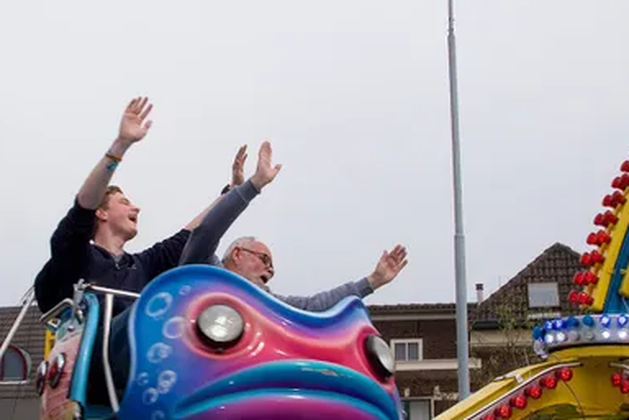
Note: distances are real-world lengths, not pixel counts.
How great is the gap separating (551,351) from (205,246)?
449cm

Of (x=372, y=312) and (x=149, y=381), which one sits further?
(x=372, y=312)

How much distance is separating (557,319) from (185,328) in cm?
502

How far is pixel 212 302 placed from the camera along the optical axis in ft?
14.8

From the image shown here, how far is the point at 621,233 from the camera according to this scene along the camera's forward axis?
8287 millimetres

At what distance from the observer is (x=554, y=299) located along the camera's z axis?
98.3ft

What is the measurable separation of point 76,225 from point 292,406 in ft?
3.86

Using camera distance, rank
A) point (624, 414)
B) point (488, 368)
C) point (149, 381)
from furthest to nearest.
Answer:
1. point (488, 368)
2. point (624, 414)
3. point (149, 381)

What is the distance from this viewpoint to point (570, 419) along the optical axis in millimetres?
9648

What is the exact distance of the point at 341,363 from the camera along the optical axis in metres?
4.57

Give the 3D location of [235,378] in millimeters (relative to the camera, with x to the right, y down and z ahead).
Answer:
(-284, 599, 4361)

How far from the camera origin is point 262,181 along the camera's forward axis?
205 inches

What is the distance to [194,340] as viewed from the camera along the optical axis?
4393 mm

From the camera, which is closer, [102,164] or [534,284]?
[102,164]

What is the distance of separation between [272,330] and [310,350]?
0.16 meters

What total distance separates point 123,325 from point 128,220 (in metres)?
0.95

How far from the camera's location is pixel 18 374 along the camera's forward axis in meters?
27.9

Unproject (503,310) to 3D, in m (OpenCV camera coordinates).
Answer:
(4.16, 2.23, 27.46)

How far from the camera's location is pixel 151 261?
5433mm

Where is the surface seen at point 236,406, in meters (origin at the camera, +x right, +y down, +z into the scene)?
(-0.27, 0.69, 4.32)

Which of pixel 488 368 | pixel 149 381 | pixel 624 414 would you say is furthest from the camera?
pixel 488 368

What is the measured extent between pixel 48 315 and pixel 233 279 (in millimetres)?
918

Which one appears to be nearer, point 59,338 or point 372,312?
point 59,338
